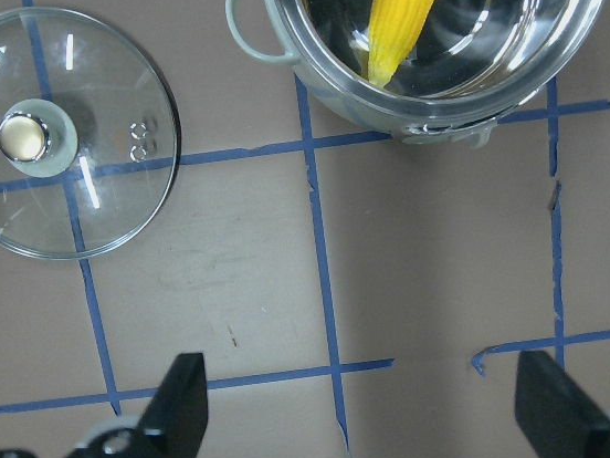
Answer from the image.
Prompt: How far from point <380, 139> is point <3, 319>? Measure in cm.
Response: It comes to 42.9cm.

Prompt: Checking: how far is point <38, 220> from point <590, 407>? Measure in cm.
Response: About 53.4cm apart.

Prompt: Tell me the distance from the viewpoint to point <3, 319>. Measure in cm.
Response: 54.5cm from the camera.

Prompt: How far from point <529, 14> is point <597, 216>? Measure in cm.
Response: My estimate is 22.6cm.

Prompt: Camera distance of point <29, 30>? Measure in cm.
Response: 49.6cm.

